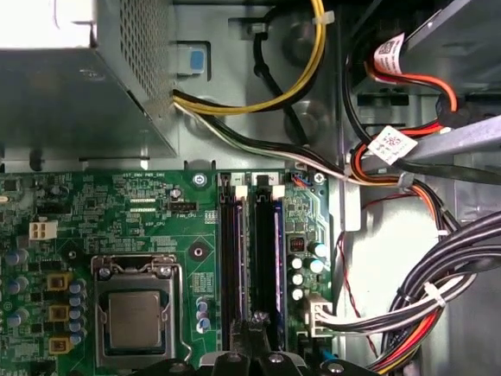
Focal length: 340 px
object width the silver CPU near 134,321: 30 mm
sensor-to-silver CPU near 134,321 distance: 198 mm
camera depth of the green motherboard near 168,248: 206 mm
